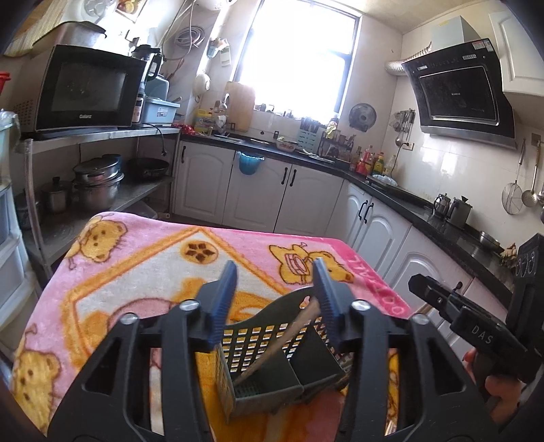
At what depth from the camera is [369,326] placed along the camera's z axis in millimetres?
64

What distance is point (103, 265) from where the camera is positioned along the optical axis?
12.15 inches

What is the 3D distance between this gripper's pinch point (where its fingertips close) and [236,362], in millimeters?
155

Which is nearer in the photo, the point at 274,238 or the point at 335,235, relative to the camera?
the point at 274,238

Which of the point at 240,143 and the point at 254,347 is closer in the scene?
the point at 254,347

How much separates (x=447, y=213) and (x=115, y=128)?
1647 mm

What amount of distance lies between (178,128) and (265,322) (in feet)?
4.627

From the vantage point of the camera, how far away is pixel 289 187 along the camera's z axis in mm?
1505

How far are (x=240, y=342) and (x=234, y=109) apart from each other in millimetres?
1937

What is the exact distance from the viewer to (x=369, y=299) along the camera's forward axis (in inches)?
17.26

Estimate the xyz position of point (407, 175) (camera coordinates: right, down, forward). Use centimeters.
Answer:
(114.2, -34.2, 146.9)

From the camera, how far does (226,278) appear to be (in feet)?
0.334

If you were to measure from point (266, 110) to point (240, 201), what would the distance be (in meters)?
0.965

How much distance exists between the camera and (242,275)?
16.67 inches

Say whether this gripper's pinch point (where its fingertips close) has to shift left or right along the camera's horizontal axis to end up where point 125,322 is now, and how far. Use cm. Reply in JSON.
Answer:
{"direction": "left", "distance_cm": 6.0}

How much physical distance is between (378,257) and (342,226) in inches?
19.09

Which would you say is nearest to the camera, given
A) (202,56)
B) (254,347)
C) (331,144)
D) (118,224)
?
(254,347)

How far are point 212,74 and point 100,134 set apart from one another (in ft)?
4.971

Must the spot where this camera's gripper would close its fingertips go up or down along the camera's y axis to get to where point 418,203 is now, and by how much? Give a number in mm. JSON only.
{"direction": "up", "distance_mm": 113}

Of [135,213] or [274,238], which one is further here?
[135,213]

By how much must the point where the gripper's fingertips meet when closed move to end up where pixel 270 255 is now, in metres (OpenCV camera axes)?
(-0.002, 0.063, 0.390)

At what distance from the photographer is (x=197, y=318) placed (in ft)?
0.242

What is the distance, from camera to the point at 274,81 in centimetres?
176.6

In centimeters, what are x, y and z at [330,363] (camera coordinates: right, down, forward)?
(6.1, 15.1, 17.1)

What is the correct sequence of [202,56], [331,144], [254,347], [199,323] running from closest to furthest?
[199,323], [254,347], [202,56], [331,144]

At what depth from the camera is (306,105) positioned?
1855 mm

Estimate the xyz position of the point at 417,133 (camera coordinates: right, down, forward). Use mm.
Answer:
(1248, -717, 1372)
